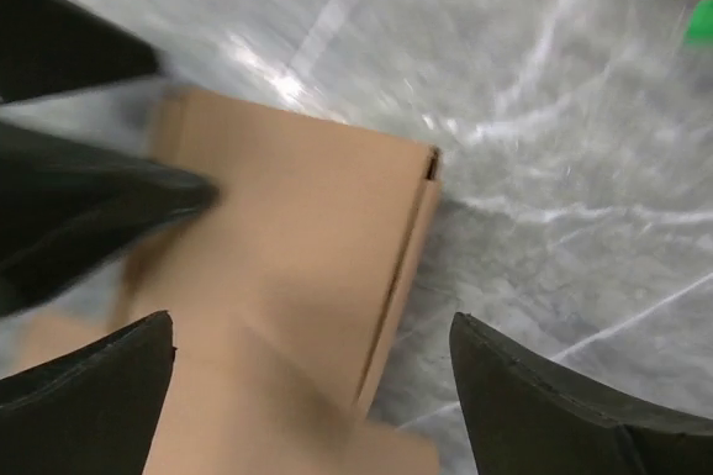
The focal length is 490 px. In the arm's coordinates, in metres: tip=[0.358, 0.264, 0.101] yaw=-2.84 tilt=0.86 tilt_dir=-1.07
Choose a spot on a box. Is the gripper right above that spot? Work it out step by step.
Box: at (284, 286)
Where the gripper would land: (333, 311)
Gap right in the picture ≈ -0.019 m
Gap up in the picture ≈ 0.009 m
Picture right, in the arm's axes = (cos(yaw), sin(yaw)) = (cos(-2.84), sin(-2.84)) = (-0.955, -0.297)
Picture up, in the arm's axes = (-sin(yaw), cos(yaw)) = (0.297, -0.955)
Move = gap right · picture right + gap up · picture up = -0.019 · (-0.955, -0.297) + 0.009 · (0.297, -0.955) = (0.021, -0.003) m
New position = tip + move = (0.358, 0.264) + (0.021, -0.003) = (0.379, 0.261) m
Length of the move = √(0.021² + (-0.003)²) = 0.021 m
Lined up (within 0.02 m)? 0.021 ≥ 0.02, so no
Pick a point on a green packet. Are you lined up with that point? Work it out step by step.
Green packet: at (695, 36)
Where the gripper would land: (333, 311)
Gap right in the picture ≈ 0.127 m
Gap up in the picture ≈ 0.099 m
Picture right, in the arm's axes = (cos(yaw), sin(yaw)) = (cos(-2.84), sin(-2.84)) = (-0.955, -0.297)
Picture up, in the arm's axes = (-sin(yaw), cos(yaw)) = (0.297, -0.955)
Move = gap right · picture right + gap up · picture up = 0.127 · (-0.955, -0.297) + 0.099 · (0.297, -0.955) = (-0.092, -0.132) m
New position = tip + move = (0.358, 0.264) + (-0.092, -0.132) = (0.266, 0.132) m
Length of the move = √((-0.092)² + (-0.132)²) = 0.161 m
Lined up (within 0.02 m)? 0.161 ≥ 0.02, so no
